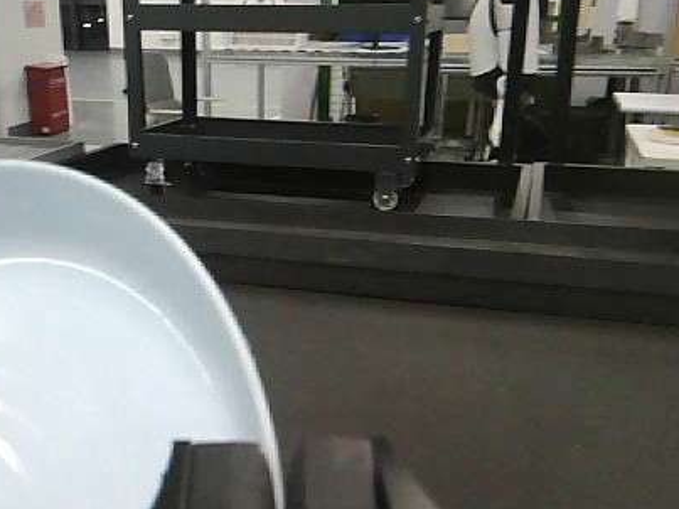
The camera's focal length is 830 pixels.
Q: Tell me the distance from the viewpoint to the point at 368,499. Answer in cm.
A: 9.7 cm.
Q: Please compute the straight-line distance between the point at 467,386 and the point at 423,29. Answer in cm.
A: 85.4 cm.
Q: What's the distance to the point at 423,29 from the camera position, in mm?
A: 1539 mm.
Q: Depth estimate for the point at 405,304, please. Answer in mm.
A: 1109 mm.
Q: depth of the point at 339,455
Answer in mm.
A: 104 mm.
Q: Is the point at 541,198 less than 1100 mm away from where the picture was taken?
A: Nope.
